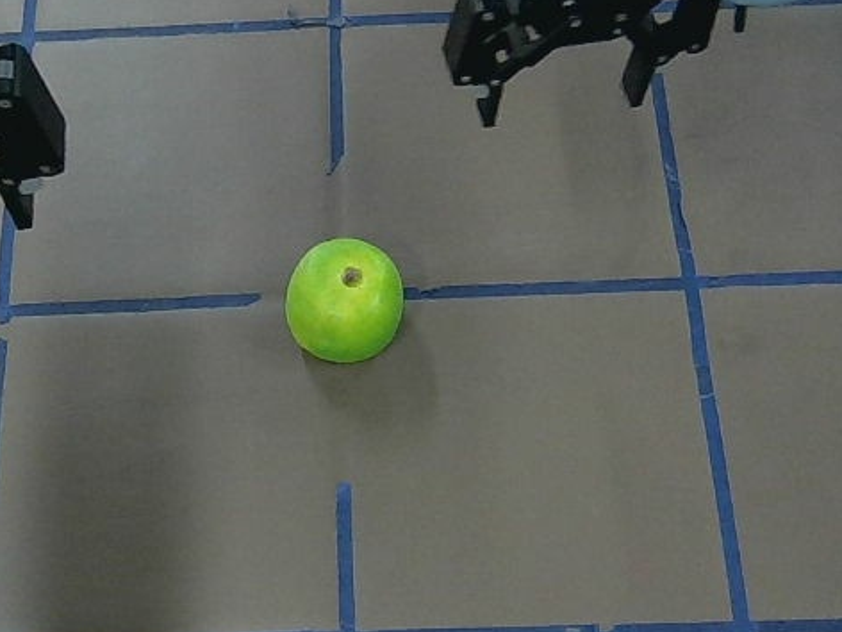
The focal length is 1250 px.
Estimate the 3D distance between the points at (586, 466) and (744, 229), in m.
0.217
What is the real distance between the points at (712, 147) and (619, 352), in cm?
17.8
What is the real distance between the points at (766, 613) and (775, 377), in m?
0.160
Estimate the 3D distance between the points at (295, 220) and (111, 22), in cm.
23.5
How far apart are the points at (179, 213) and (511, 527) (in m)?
0.329
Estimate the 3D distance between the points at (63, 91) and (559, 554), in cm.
51.2
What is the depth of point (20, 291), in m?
0.902
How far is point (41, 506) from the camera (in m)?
0.831
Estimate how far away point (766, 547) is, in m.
0.798
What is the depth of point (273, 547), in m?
0.810
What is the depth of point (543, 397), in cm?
84.2
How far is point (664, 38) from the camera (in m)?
0.713
